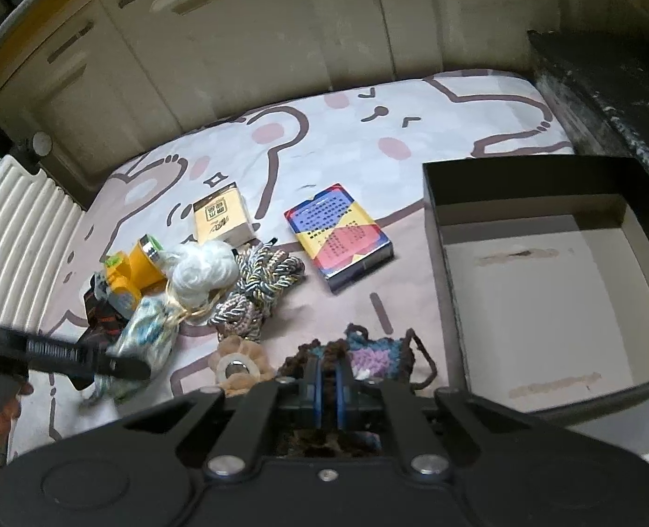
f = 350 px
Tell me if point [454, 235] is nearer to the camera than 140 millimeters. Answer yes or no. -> No
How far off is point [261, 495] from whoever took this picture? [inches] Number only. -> 1.8
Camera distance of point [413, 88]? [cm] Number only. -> 40.6
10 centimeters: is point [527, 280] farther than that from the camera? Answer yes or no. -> Yes
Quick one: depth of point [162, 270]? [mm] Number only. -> 312
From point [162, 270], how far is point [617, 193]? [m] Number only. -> 0.432
